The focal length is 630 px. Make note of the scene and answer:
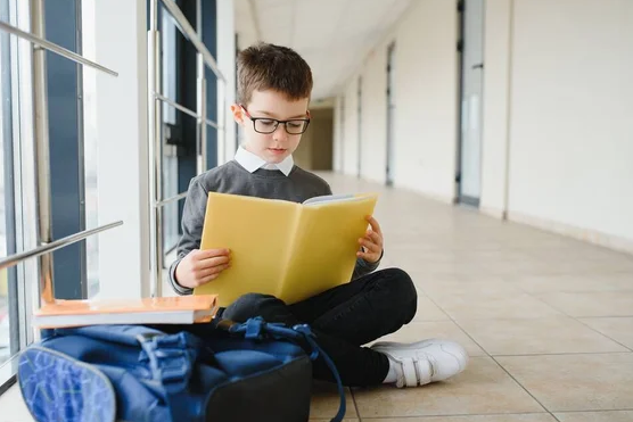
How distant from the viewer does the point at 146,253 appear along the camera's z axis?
113 cm

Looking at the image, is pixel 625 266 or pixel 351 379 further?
pixel 625 266

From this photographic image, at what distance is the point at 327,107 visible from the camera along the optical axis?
18.4 metres

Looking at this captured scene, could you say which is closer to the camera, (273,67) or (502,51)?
(273,67)

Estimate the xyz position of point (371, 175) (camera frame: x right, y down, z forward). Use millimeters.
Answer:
(910, -581, 10382)

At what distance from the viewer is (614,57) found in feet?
9.18

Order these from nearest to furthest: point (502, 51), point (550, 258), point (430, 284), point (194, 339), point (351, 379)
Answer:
point (194, 339) → point (351, 379) → point (430, 284) → point (550, 258) → point (502, 51)

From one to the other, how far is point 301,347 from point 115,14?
63 centimetres

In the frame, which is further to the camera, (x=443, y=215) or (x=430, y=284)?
(x=443, y=215)

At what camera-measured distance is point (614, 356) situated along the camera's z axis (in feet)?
4.13

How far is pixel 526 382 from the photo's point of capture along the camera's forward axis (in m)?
1.11

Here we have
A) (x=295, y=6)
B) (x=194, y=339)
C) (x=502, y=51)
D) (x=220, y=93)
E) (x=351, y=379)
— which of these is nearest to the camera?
(x=194, y=339)

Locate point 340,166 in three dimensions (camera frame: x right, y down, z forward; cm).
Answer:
(61, -110, 1557)

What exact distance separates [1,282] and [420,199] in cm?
517

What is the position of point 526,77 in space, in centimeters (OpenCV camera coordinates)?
(129, -82, 387)

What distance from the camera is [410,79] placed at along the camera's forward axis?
7260 millimetres

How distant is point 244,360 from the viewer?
0.75m

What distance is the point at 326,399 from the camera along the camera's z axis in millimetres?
1029

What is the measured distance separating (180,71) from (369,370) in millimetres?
2407

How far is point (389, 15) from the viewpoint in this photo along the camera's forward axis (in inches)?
290

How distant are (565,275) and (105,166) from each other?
1.67 m

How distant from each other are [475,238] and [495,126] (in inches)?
59.0

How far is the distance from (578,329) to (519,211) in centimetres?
260
